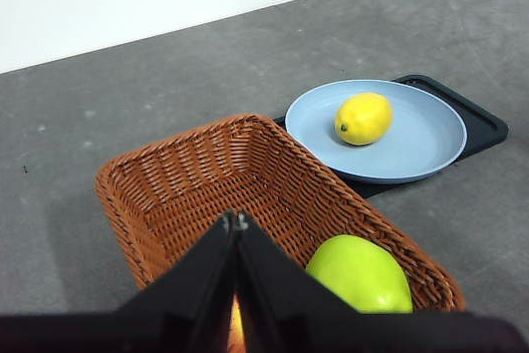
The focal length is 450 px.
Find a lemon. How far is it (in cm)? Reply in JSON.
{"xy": [364, 119], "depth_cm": 50.1}
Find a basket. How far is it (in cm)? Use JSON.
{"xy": [208, 175], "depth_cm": 49.3}
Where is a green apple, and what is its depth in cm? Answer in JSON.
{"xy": [359, 273], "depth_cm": 30.4}
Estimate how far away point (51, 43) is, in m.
0.752
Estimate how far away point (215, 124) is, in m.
0.486
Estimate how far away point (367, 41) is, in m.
0.756
